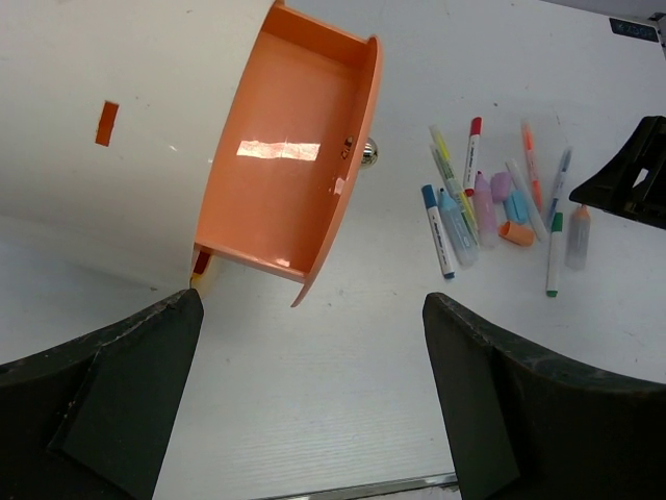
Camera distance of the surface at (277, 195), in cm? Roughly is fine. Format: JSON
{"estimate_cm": 28}

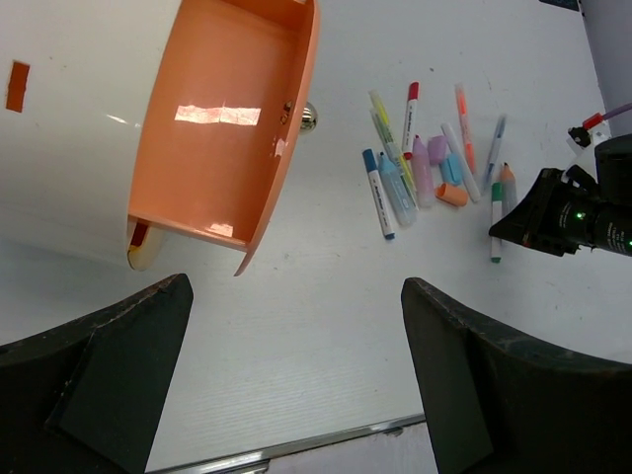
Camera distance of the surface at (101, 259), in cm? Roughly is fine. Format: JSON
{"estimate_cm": 26}

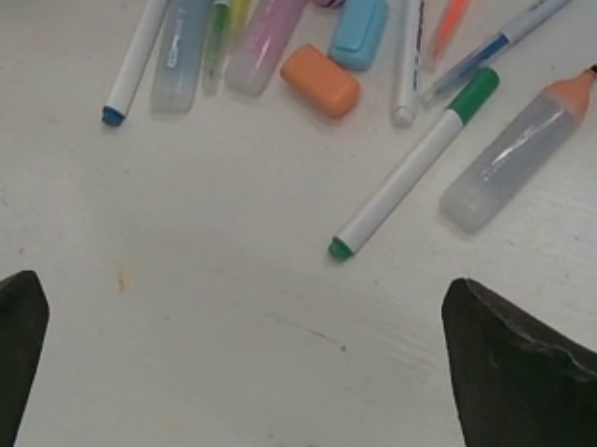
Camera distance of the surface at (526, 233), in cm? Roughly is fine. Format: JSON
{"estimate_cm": 36}

